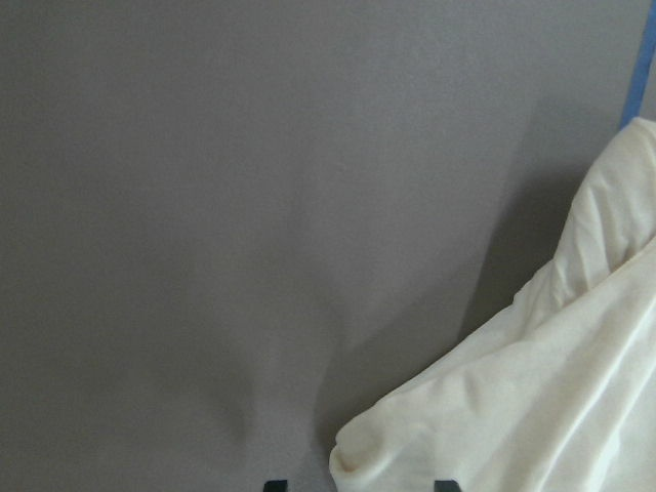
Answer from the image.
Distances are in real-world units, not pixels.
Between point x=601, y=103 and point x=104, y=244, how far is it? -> 22.5 centimetres
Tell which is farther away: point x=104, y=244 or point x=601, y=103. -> point x=601, y=103
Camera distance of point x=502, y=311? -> 20.2 centimetres
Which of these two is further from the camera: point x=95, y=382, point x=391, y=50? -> point x=391, y=50
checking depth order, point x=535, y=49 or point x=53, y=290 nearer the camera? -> point x=53, y=290
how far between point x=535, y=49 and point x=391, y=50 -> 7.3 centimetres
